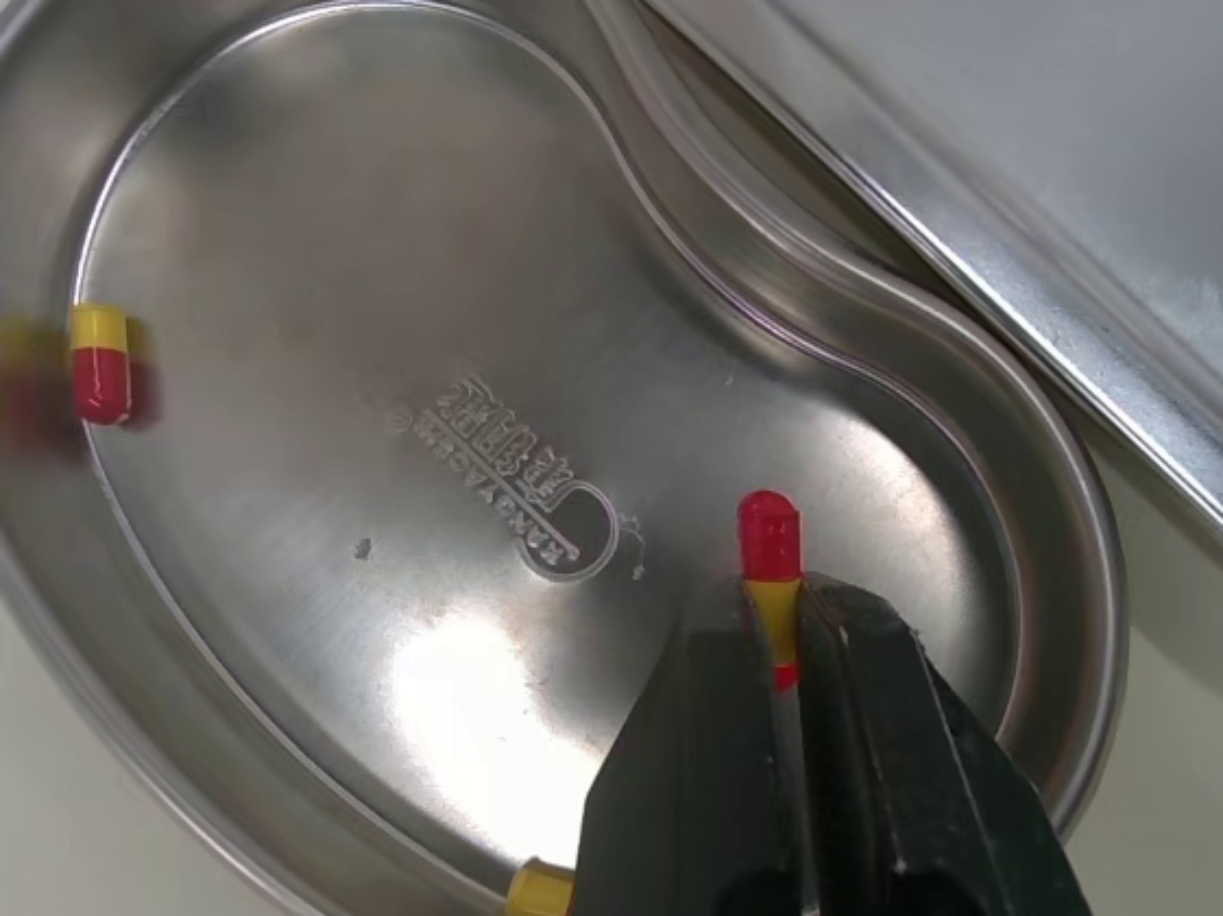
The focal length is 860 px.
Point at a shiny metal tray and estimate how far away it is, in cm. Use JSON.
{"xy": [482, 330], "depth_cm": 13.9}
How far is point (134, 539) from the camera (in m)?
0.127
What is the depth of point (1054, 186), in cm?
13.8
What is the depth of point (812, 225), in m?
0.126
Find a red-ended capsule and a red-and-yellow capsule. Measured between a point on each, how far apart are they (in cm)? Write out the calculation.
Red-ended capsule: pixel (99, 326), depth ≈ 12.9 cm
Red-and-yellow capsule: pixel (768, 520), depth ≈ 11.2 cm
Difference across the image ≈ 10.5 cm
Depth difference = 12.9 - 11.2 = 1.7 cm
Straight-line distance = sqrt(difference across the image^2 + depth difference^2) = sqrt(10.5^2 + 1.7^2) = 10.6 cm
